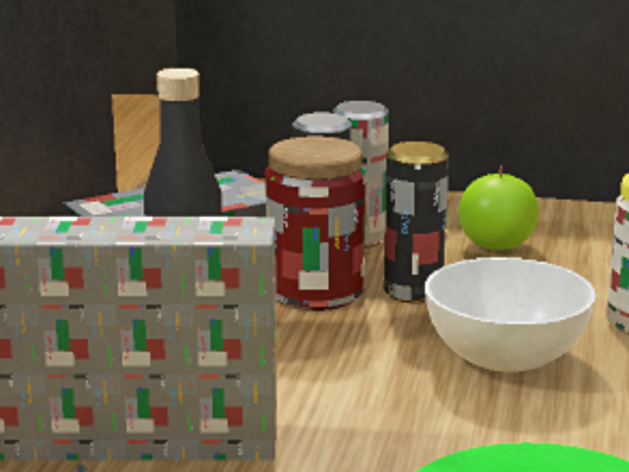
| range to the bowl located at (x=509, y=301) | 1.167 m |
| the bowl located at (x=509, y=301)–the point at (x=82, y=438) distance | 0.392 m |
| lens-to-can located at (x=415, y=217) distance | 1.193 m |
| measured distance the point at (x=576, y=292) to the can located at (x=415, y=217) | 0.154 m |
